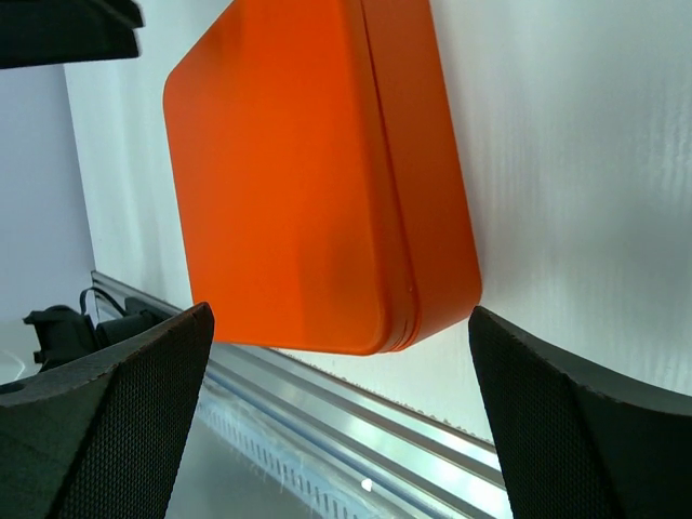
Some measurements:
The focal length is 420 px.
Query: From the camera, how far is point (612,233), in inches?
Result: 6 in
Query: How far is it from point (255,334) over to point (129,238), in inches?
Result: 17 in
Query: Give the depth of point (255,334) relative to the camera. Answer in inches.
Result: 9 in
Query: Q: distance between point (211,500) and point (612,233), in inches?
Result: 22 in
